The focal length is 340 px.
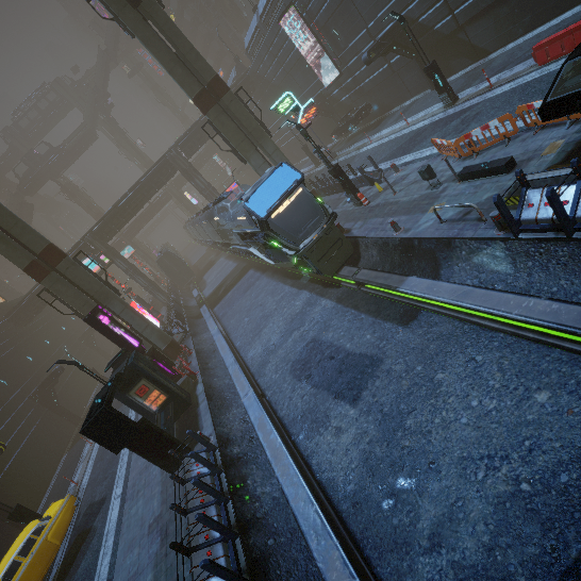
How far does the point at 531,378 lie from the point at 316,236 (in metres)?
8.95

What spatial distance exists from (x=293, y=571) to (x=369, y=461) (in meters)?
2.95

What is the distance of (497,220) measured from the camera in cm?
922

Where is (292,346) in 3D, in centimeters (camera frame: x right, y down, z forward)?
(4, 253, 1521)

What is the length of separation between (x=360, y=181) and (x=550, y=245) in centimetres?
1325

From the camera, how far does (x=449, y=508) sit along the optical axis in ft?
21.4

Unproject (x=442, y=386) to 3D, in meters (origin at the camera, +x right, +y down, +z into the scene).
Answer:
(3.73, 2.40, 8.55)

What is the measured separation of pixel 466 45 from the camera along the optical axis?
71.1ft

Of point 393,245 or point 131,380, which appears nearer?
point 393,245

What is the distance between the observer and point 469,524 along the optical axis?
6.14m

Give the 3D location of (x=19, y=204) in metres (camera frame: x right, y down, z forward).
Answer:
(-51.54, -16.18, 62.71)

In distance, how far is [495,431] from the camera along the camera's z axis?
698cm

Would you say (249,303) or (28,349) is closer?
(249,303)

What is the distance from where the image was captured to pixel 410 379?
938cm

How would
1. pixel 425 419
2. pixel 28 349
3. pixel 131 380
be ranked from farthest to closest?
pixel 28 349
pixel 131 380
pixel 425 419

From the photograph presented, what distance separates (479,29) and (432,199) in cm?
1447

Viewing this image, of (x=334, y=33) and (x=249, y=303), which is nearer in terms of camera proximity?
(x=249, y=303)

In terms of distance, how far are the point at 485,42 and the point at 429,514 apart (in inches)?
982

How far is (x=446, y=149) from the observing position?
1457 cm

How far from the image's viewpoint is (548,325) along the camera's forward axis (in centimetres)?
705

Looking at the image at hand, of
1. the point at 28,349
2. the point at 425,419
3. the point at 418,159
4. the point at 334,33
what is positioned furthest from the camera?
the point at 28,349

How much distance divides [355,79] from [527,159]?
2327 cm

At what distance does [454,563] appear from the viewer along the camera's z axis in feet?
19.2
